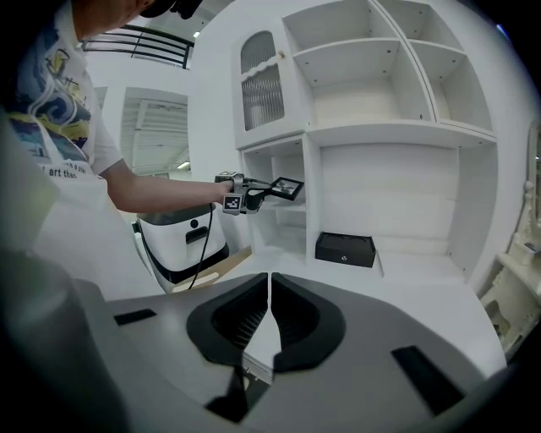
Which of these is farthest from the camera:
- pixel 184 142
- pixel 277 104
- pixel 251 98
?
pixel 184 142

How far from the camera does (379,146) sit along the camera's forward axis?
40.5 centimetres

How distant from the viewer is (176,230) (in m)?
0.618

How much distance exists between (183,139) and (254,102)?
11.714 ft

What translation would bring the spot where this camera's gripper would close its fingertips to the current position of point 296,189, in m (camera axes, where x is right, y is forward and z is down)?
(0.102, 0.371, -0.151)

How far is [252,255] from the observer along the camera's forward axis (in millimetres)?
613

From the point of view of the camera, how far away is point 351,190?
20.52 inches

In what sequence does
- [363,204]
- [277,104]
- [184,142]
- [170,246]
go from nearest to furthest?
[277,104]
[363,204]
[170,246]
[184,142]

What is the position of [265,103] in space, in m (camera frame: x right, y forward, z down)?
(-0.020, 0.396, -0.423)

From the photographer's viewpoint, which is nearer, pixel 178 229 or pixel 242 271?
pixel 242 271

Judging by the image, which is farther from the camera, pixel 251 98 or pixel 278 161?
pixel 278 161

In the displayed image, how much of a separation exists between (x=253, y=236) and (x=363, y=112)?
0.748 m

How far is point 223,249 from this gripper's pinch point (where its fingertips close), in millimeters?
910

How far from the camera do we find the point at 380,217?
47.5 cm

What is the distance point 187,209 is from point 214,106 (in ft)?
3.050

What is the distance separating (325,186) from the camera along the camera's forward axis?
1.904ft

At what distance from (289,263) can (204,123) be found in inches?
53.80

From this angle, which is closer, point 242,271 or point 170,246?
point 242,271

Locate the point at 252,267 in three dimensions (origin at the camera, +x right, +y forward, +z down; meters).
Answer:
(-0.081, 0.521, 0.226)

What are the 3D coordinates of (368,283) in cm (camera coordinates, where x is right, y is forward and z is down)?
(33.7, 35.1, 24.0)

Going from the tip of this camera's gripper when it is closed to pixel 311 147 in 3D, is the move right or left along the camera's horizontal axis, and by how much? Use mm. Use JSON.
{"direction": "right", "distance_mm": 147}

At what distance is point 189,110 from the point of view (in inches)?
43.70

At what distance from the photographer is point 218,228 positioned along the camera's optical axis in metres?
0.888

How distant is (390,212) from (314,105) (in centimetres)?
59.7

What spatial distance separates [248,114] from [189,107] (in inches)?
54.81

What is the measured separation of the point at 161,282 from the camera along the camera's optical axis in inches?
25.75

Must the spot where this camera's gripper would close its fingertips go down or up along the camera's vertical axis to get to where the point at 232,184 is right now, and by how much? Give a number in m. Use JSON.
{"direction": "up", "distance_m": 0.145}
